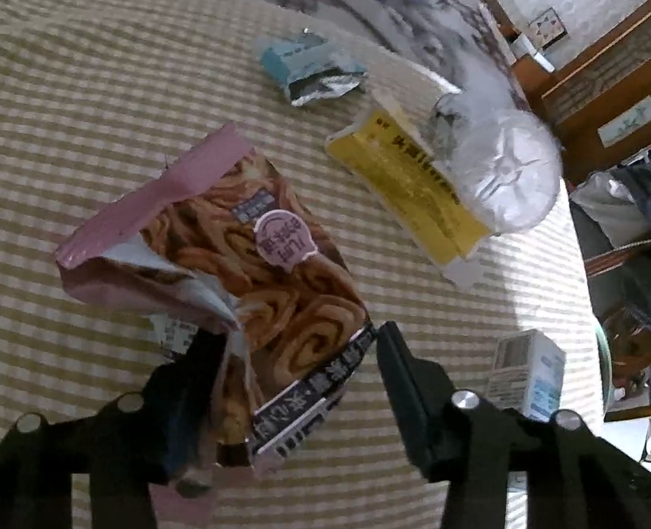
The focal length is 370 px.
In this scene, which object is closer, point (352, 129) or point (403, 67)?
point (352, 129)

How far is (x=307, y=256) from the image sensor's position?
11.8 centimetres

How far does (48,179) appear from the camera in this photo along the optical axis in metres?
0.138

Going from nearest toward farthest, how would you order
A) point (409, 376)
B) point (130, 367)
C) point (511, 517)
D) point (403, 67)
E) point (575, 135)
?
point (409, 376) < point (130, 367) < point (511, 517) < point (403, 67) < point (575, 135)

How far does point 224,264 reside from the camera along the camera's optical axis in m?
0.107

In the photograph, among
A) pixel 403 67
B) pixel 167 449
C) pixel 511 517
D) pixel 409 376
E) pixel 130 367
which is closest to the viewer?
pixel 167 449

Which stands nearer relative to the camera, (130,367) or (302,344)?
(302,344)

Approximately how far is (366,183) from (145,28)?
0.606ft

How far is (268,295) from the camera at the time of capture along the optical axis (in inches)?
4.37

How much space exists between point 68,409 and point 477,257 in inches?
10.82

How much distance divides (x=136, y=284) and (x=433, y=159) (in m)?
0.177

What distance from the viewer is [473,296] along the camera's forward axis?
249mm

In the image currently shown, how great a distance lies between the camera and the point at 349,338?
11.8 centimetres

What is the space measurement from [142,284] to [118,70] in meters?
0.164

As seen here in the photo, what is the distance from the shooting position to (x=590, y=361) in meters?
0.323

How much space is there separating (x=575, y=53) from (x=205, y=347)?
2.946 metres

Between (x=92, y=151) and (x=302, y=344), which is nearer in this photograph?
(x=302, y=344)

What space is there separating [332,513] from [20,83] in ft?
0.970

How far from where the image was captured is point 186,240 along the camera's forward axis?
10.4 centimetres

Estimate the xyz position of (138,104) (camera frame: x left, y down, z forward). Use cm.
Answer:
(10.4, -8.9, 17.2)

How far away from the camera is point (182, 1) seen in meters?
0.206

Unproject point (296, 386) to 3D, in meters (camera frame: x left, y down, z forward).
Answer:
(0.008, 0.037, 0.106)

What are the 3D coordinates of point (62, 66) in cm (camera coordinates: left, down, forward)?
(15.6, -11.6, 15.1)
